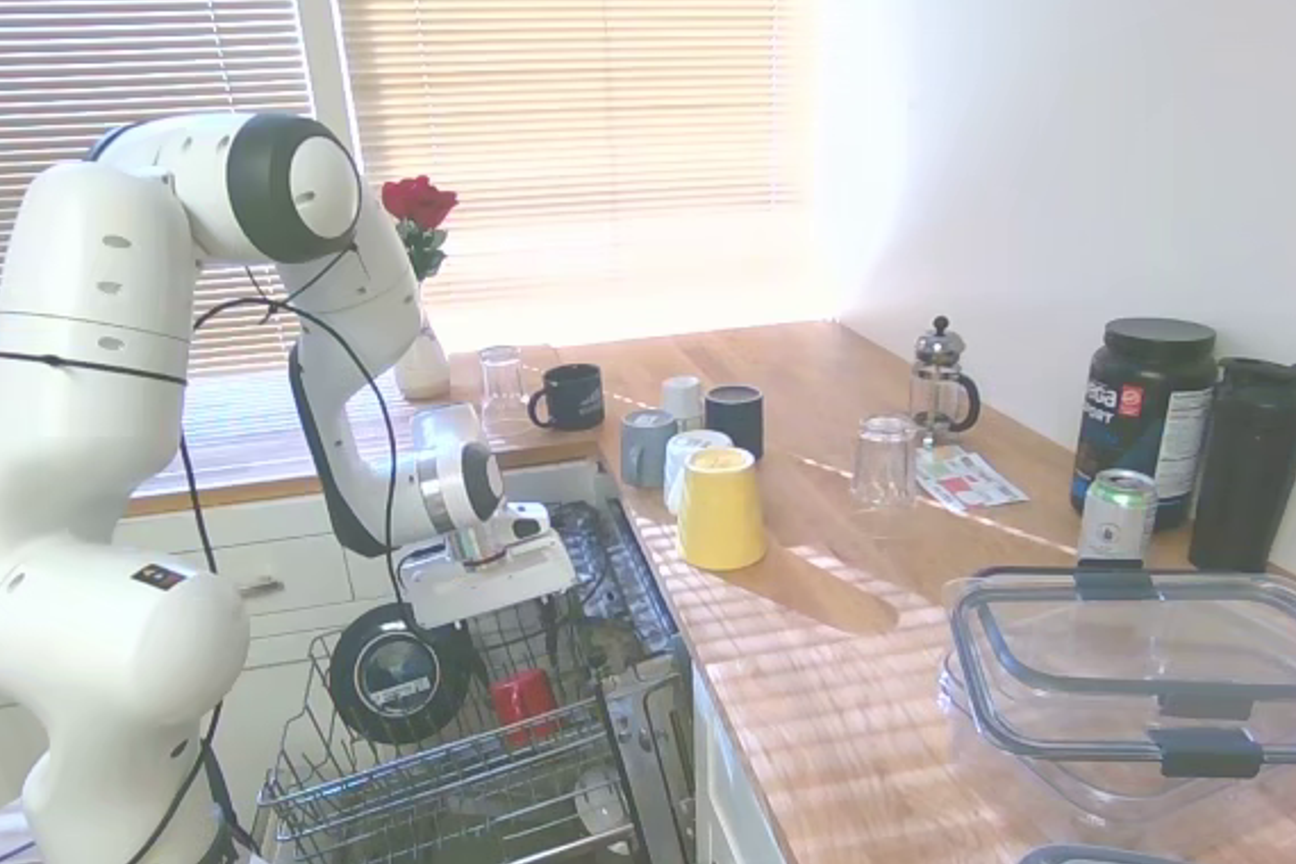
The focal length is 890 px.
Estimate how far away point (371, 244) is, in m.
0.747
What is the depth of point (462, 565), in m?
1.065
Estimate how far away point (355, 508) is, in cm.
92.1
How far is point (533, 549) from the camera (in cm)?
107.2
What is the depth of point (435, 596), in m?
1.069
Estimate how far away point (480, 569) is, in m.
1.072
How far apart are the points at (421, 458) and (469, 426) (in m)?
0.089
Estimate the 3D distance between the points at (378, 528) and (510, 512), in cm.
17.9
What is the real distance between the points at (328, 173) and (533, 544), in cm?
54.1
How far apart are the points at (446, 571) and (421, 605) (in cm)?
5.2
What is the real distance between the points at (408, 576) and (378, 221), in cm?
46.8
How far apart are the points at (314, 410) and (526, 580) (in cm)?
34.7
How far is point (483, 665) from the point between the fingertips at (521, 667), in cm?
5.0
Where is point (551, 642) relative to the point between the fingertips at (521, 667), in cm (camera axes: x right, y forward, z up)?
3.8, -1.4, 3.4
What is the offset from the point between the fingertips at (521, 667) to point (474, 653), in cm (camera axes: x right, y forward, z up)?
-5.6, -2.5, 2.2
